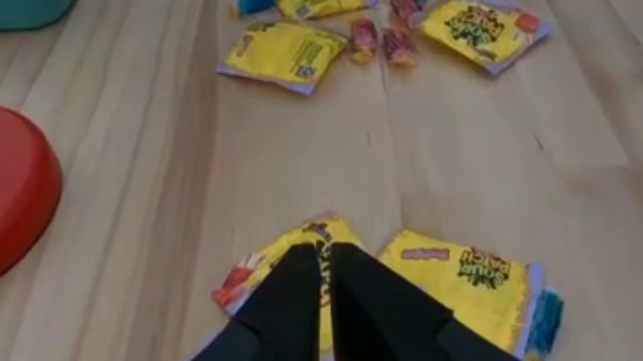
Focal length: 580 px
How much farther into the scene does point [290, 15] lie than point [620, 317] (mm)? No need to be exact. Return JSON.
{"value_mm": 176}
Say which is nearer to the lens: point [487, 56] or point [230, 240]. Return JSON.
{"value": "point [230, 240]"}
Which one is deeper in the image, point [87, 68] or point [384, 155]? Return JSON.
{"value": "point [87, 68]"}
